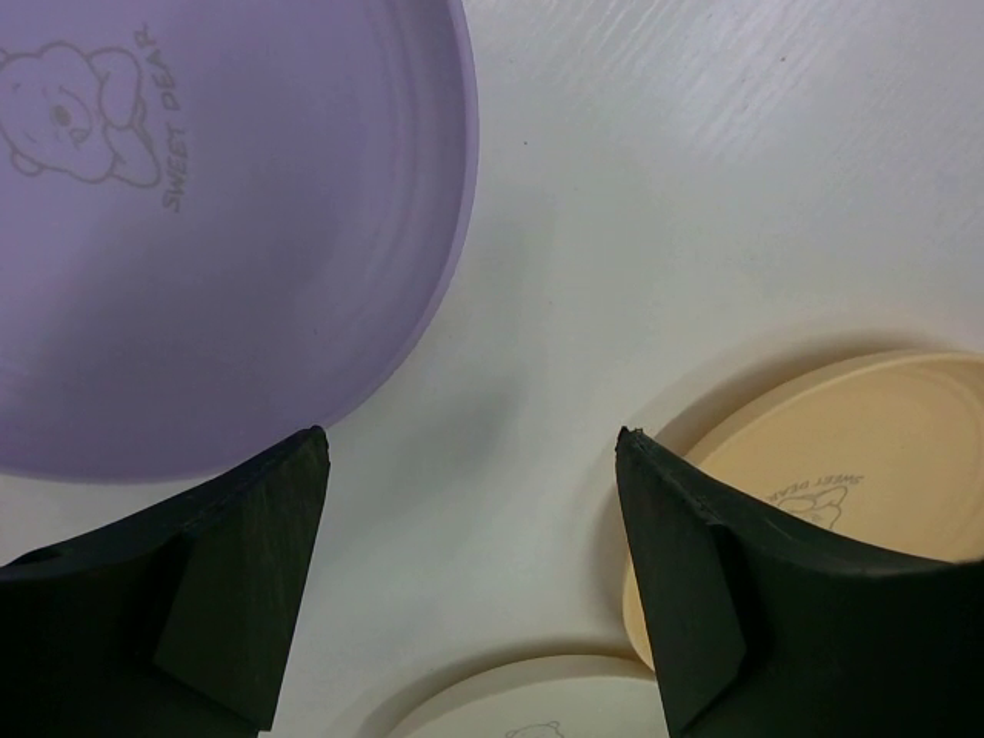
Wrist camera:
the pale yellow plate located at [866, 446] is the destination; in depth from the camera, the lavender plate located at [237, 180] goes farther
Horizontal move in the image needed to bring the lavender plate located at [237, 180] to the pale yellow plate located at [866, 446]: right.
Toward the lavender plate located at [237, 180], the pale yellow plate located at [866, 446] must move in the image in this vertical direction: up.
